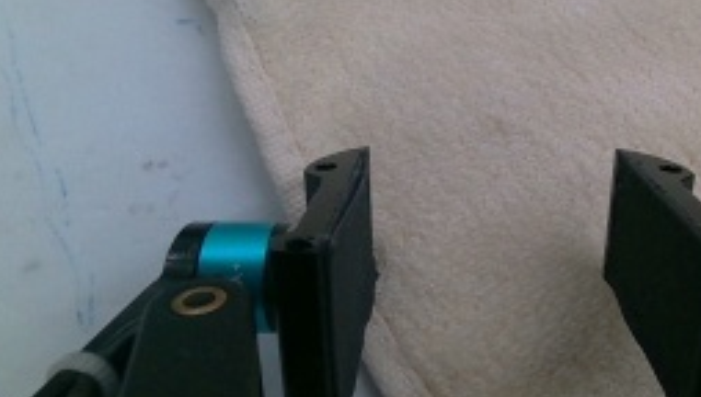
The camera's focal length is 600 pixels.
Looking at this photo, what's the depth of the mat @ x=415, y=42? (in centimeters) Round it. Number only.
12
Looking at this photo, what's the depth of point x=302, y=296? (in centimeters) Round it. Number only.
7
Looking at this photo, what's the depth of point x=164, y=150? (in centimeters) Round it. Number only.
12
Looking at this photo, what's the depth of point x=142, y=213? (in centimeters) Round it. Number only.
11
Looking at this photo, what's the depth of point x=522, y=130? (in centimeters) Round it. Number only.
11
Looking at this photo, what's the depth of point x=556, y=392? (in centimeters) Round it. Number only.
8
